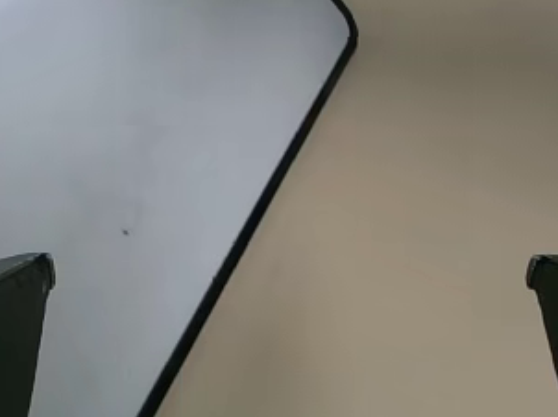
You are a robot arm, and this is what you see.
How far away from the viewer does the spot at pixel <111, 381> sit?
Maybe 0.182 m.

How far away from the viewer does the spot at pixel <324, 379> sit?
Maybe 0.206 m.

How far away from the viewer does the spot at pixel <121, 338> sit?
Maybe 0.188 m.

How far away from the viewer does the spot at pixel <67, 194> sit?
Maybe 0.190 m.

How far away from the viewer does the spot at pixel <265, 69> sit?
Maybe 0.254 m.

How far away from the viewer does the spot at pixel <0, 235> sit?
Maybe 0.175 m.

